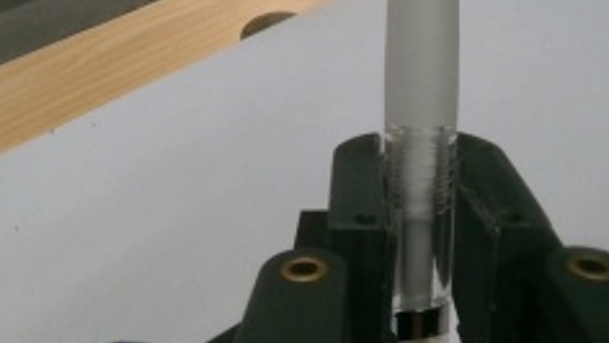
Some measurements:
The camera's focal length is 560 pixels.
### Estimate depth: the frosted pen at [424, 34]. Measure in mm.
84 millimetres

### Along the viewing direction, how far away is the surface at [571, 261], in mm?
70 millimetres

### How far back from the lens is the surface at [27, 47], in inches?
52.9 inches

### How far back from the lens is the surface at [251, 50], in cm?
32.5 centimetres

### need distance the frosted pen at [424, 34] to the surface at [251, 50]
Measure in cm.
25.1 centimetres

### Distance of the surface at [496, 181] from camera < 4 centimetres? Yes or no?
no

